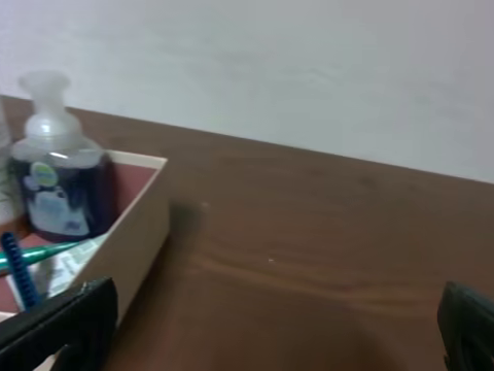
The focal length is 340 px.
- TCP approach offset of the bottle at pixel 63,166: 7 inches
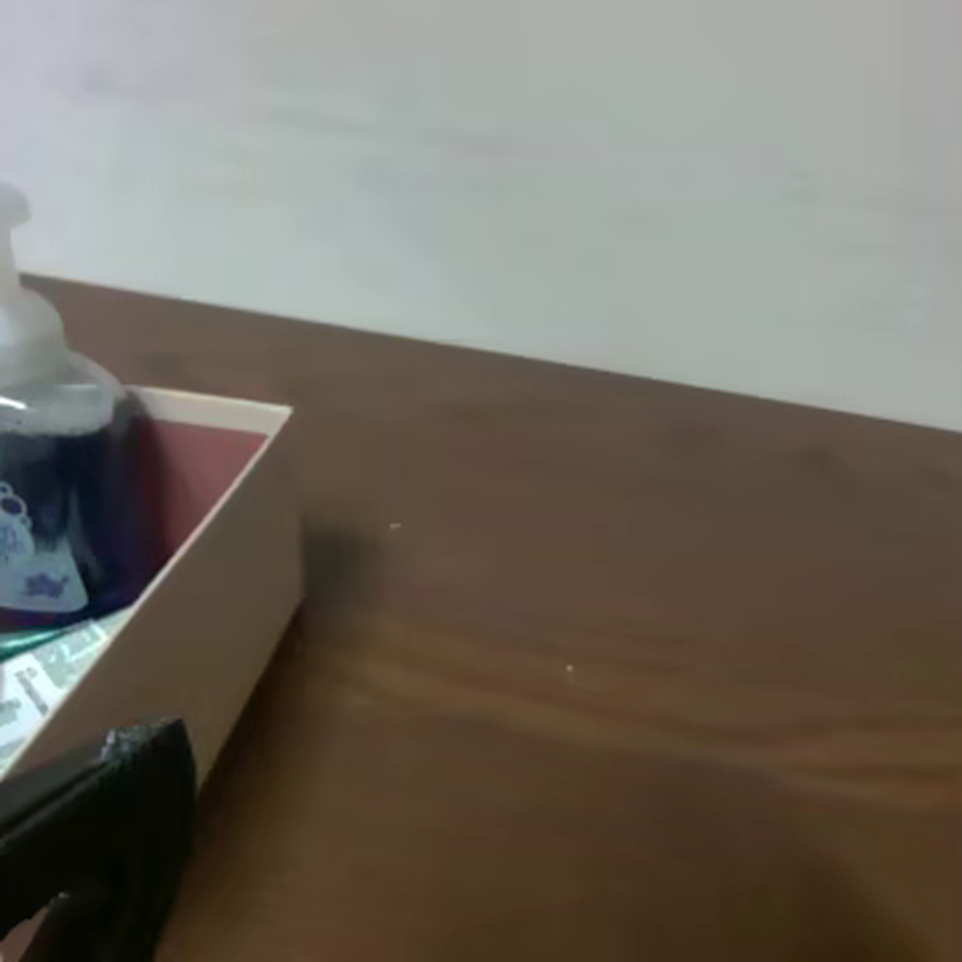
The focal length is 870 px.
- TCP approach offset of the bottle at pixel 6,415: 7 inches
